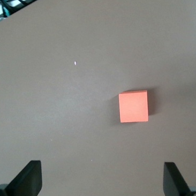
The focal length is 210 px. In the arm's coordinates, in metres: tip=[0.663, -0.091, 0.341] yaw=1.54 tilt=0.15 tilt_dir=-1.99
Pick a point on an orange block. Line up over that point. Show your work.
Orange block: pixel (133, 106)
Going straight down, the gripper lands at: (130, 119)
Gap right in the picture ~ 0.006 m
Gap up in the picture ~ 0.026 m
Picture right, in the arm's axes = (cos(yaw), sin(yaw)) = (cos(1.54), sin(1.54)) = (0.031, 1.000)
Picture up, in the arm's axes = (-sin(yaw), cos(yaw)) = (-1.000, 0.031)
Move = gap right * picture right + gap up * picture up = 0.006 * (0.031, 1.000) + 0.026 * (-1.000, 0.031) = (-0.026, 0.007) m
Target = tip + move = (0.663, -0.091) + (-0.026, 0.007) = (0.637, -0.084) m
Length of the move = sqrt((-0.026)**2 + 0.007**2) = 0.027 m
Lined up already (within 0.02 m)? 0.027 >= 0.02, so no
